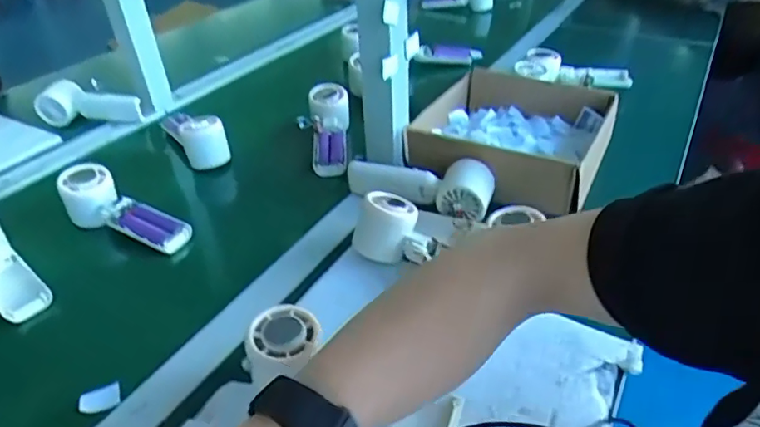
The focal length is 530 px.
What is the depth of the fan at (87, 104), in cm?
82.2
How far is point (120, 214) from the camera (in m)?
0.583
